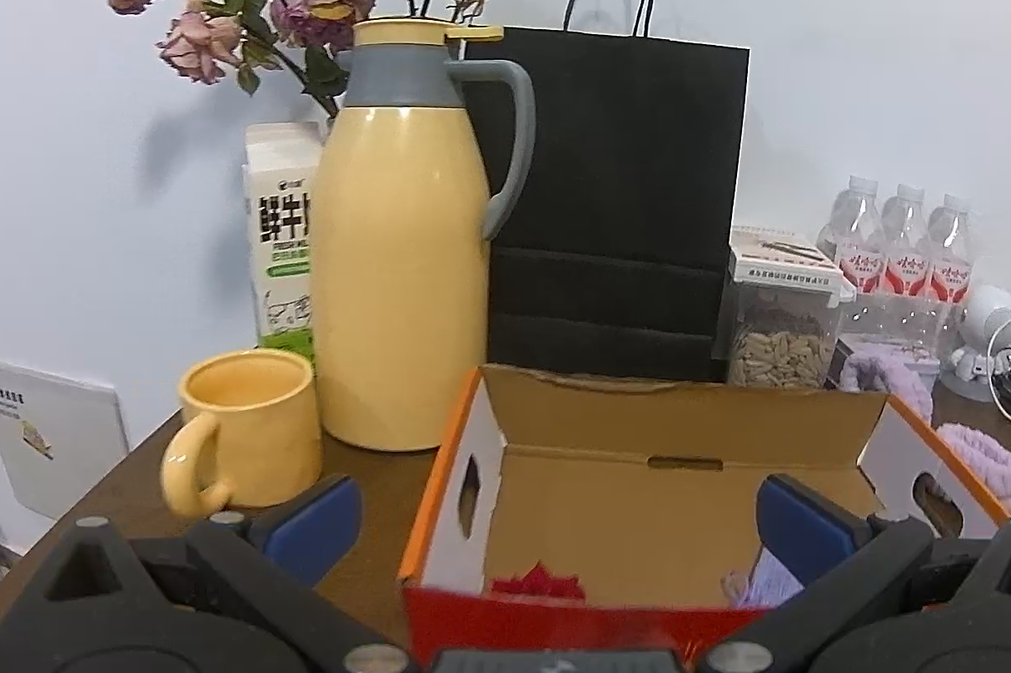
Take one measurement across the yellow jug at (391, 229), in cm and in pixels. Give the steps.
True size ≈ 13.2 cm
Edges: (311, 212), (488, 251)
Size in pixels = √((488 - 311)² + (251 - 212)²) = 181 px
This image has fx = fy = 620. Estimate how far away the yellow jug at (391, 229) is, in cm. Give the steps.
Depth = focal length × true size / size in pixels = 620 × 13.2 / 181 = 45.2 cm
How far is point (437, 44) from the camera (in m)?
0.393
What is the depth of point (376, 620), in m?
0.295
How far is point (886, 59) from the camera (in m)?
0.575
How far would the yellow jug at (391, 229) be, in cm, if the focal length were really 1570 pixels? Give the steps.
Depth = focal length × true size / size in pixels = 1570 × 13.2 / 181 = 114.5 cm
